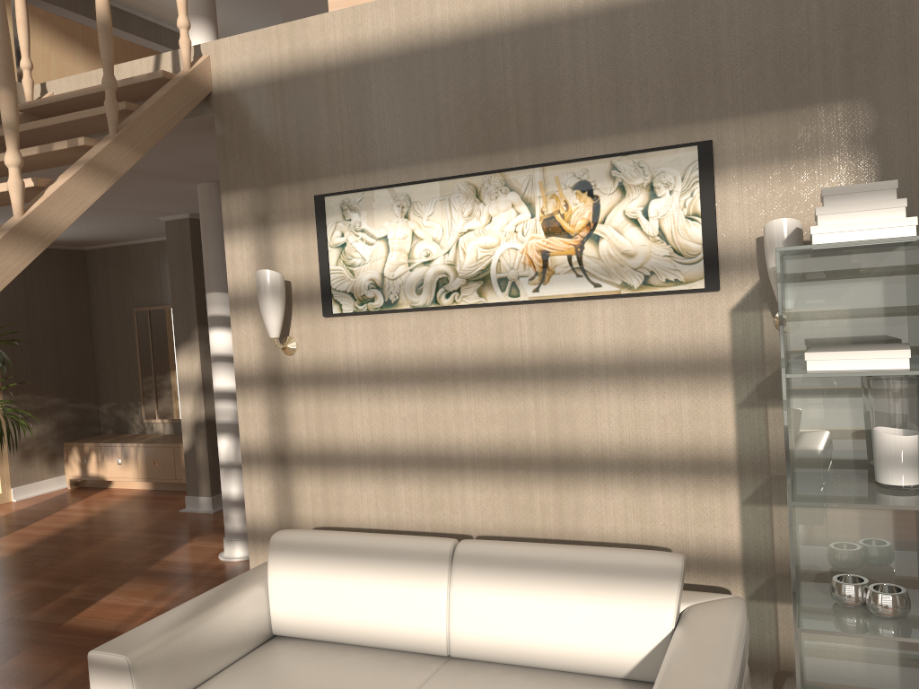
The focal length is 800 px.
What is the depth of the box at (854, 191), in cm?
203.0
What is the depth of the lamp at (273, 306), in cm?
323.2
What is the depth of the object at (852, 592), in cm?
212.7
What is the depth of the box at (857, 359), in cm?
204.8
